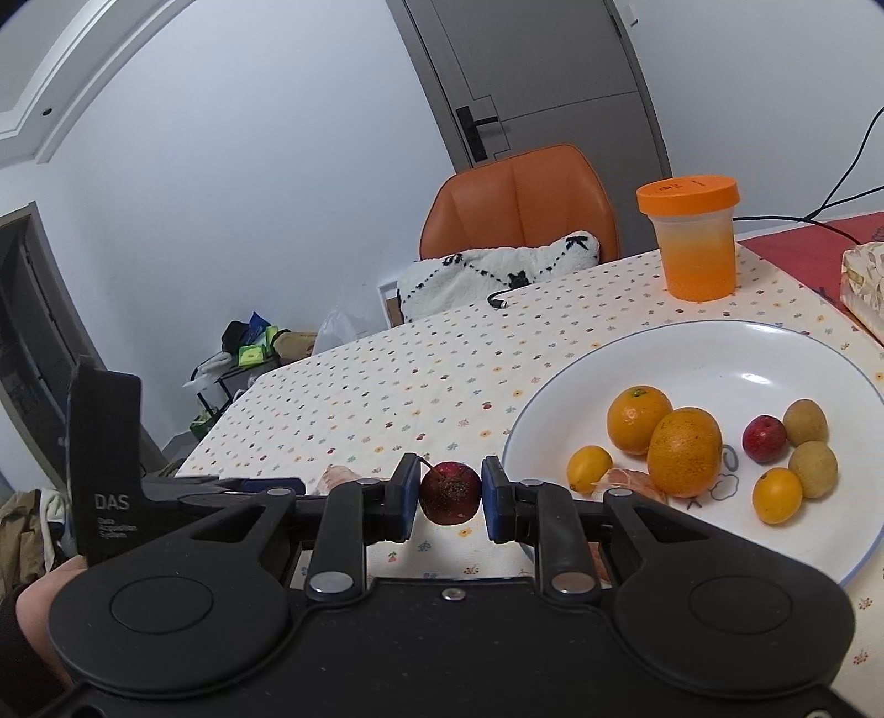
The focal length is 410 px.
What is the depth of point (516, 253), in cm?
84.9
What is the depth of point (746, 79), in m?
0.676
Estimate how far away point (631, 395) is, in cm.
20.7
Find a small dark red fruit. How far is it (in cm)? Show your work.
Pixel: (449, 493)
Edges: (450, 461), (450, 526)
Apparent span = 526 - 461 = 65 px
True span ≈ 2.1 cm
Distance = focal length * true span / apparent span = 410 * 2.1 / 65 = 13.2 cm
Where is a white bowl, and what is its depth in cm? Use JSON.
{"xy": [719, 354], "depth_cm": 22.5}
